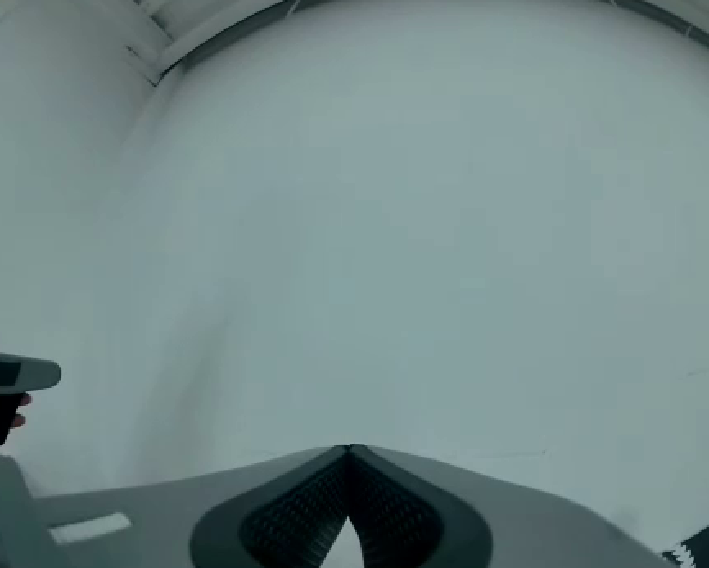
closest to lens, pixel (549, 473) or pixel (239, 218): pixel (549, 473)
depth order pixel (303, 311) vs pixel (516, 385) - farther: pixel (303, 311)
less depth (pixel (334, 279) vs pixel (169, 349)): pixel (334, 279)
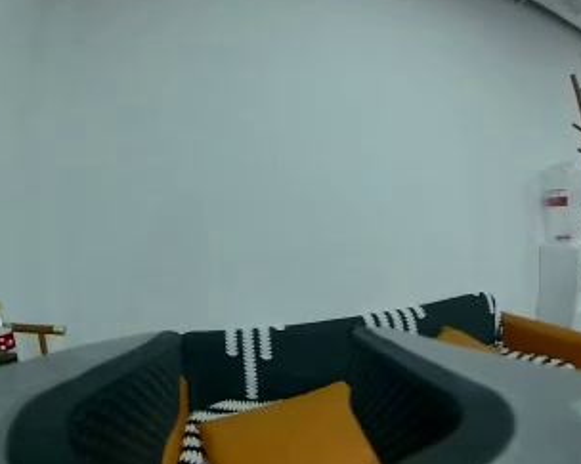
closest to lens, pixel (88, 102) or pixel (511, 344): pixel (88, 102)
less depth (pixel (195, 105) vs pixel (488, 331)): pixel (195, 105)
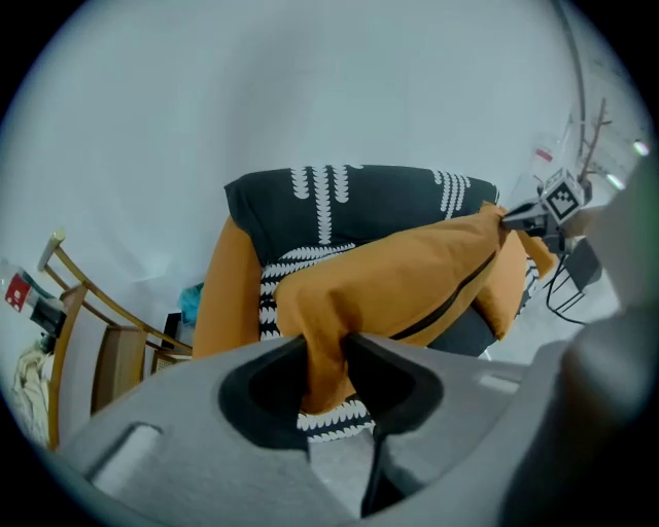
closest to lens, pixel (406, 192) or pixel (392, 130): pixel (392, 130)
less depth (pixel (306, 132) vs pixel (442, 152)): pixel (306, 132)
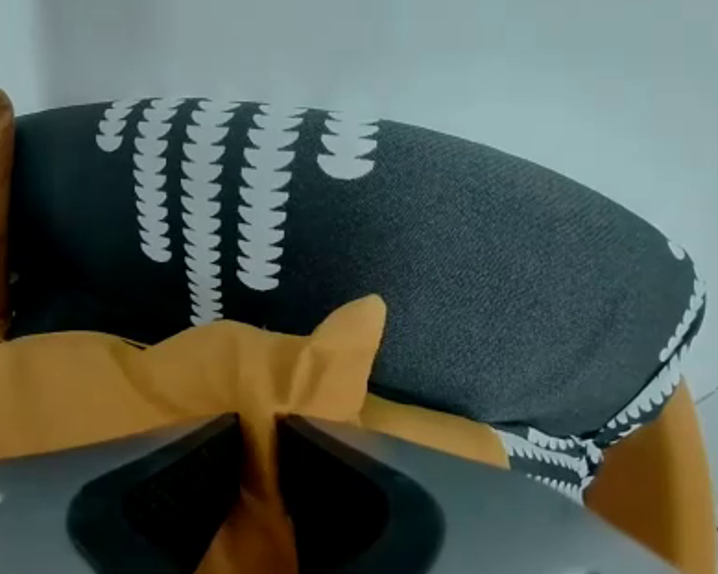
closest to lens, pixel (436, 303) or pixel (484, 414): pixel (436, 303)
